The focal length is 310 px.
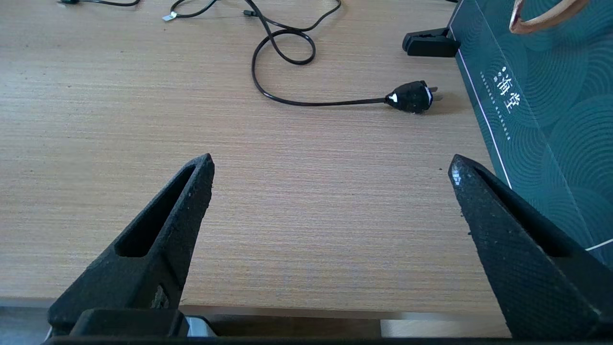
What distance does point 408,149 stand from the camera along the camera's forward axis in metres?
0.33

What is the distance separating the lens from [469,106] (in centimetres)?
37.0

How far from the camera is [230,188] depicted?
0.966 ft

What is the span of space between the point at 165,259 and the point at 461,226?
277mm

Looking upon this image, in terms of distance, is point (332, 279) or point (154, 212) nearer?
point (154, 212)

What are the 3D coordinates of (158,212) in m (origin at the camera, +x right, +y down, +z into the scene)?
(-0.042, 0.011, 0.086)

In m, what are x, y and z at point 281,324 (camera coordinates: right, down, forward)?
(-0.023, 0.131, 0.266)

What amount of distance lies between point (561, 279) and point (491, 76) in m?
0.34

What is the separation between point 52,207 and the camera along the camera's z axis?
0.899ft

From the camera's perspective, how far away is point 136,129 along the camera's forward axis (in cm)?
32.1

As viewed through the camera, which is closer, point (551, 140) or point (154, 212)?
point (154, 212)

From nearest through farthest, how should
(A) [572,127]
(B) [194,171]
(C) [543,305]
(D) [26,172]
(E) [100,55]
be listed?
(C) [543,305]
(B) [194,171]
(A) [572,127]
(D) [26,172]
(E) [100,55]

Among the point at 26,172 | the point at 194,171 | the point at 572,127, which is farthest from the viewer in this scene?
the point at 26,172

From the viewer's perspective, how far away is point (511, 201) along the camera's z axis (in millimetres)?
89

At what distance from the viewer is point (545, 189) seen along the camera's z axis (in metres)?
0.26

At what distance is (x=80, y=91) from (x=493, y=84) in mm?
459

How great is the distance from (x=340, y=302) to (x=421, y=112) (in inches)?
9.15

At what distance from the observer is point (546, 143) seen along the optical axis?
10.32 inches

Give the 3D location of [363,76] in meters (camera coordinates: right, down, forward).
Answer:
(0.069, -0.120, 0.381)

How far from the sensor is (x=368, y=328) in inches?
10.36

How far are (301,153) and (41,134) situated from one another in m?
0.27

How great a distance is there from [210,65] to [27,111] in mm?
199

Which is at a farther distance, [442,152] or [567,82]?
[442,152]
